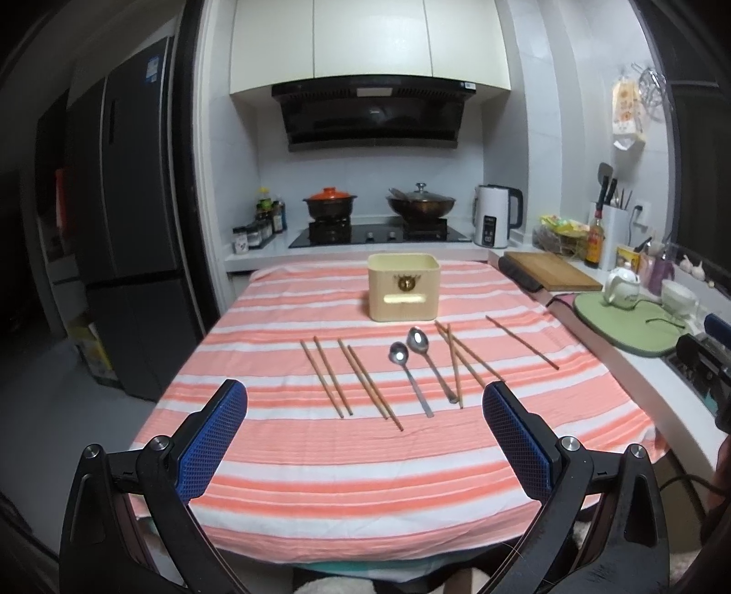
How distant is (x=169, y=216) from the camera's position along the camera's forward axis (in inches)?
34.38

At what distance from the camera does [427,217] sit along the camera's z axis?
117.9cm

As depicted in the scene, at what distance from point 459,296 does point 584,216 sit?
733 millimetres

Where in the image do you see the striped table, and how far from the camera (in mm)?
(366, 471), 306 mm

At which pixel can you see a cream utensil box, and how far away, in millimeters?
(403,287), 615 millimeters

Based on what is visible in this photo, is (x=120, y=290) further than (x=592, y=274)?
Yes

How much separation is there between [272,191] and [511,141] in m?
1.28

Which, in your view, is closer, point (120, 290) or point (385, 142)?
point (120, 290)

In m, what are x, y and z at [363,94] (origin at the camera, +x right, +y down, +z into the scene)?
(0.003, -0.948, 1.040)

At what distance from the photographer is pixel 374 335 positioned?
1.979 feet

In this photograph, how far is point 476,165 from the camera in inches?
54.90

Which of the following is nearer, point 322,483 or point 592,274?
point 322,483

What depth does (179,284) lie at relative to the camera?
0.98m

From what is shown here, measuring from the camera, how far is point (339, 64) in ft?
2.84

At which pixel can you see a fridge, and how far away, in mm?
(133, 256), 939 mm

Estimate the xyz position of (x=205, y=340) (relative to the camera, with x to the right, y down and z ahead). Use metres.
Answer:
(-0.375, 0.092, 0.595)

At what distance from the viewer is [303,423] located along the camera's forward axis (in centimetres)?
38.5

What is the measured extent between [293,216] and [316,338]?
112.4 cm

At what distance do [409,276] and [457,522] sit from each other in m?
0.48

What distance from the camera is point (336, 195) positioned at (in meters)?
1.19
